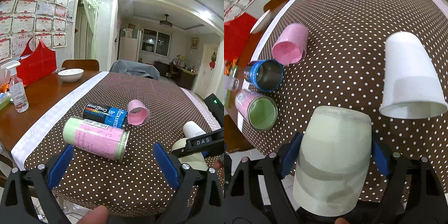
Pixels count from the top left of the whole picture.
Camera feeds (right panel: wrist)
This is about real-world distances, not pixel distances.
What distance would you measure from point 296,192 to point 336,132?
0.075 m

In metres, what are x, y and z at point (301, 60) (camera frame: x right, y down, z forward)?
(-0.067, -0.099, 0.181)

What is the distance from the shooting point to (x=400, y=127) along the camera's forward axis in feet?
0.382

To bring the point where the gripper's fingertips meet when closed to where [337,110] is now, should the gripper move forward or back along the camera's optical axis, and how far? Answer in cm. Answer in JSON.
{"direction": "back", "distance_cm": 3.5}

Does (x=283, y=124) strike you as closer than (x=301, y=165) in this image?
No

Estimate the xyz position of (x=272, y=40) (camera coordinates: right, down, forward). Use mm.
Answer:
(-213, -237, 249)

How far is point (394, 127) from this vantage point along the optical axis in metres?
0.119

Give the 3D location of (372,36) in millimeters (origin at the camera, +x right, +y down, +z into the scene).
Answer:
(60, -124, 136)

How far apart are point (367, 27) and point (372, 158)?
21.1cm

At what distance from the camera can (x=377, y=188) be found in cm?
11.5

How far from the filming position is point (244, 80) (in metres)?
0.293

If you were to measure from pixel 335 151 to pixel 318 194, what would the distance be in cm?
4.2

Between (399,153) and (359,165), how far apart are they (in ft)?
0.115

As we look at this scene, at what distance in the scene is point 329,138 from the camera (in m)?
0.086

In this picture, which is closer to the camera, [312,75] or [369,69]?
[369,69]

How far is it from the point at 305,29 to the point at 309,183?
234 millimetres

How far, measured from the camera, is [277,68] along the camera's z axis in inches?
7.09

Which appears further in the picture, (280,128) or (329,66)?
(280,128)

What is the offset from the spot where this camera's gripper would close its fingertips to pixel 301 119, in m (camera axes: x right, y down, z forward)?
(-0.055, -0.018, 0.035)

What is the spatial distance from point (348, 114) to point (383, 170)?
0.186 ft

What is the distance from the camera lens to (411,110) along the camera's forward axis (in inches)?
4.27

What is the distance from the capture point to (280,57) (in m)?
0.168

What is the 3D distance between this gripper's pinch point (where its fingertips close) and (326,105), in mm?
48

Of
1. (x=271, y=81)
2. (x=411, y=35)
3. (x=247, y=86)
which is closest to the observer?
(x=411, y=35)

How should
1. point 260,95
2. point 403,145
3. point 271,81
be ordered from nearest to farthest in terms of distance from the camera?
point 403,145 → point 260,95 → point 271,81

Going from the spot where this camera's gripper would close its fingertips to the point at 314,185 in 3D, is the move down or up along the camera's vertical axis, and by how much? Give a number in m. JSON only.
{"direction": "down", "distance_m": 0.032}

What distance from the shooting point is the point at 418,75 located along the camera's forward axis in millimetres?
60
